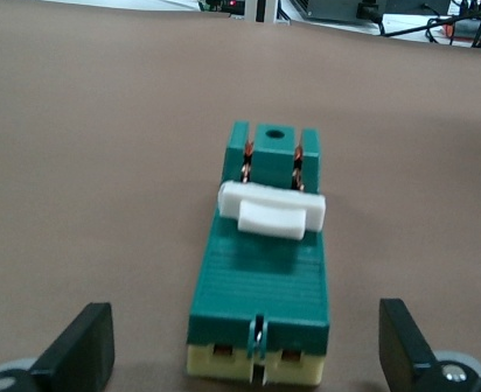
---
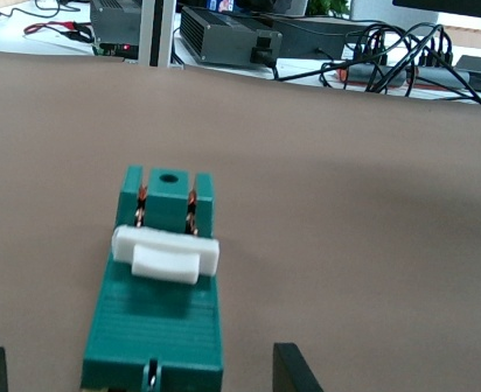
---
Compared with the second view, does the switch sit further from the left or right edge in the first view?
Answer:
left
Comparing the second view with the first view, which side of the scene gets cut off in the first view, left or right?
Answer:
right
